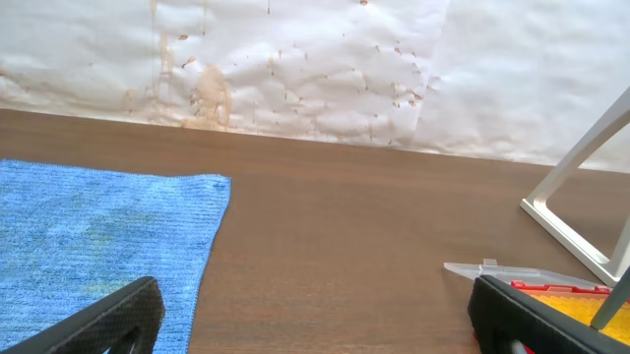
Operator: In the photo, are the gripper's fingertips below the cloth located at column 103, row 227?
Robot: Yes.
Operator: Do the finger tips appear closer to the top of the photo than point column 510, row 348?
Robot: Yes.
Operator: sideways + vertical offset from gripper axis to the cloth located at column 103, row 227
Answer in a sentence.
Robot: The gripper should go 9.1in left and 4.9in down.
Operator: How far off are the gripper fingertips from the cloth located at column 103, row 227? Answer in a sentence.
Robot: I estimate 12.9in.
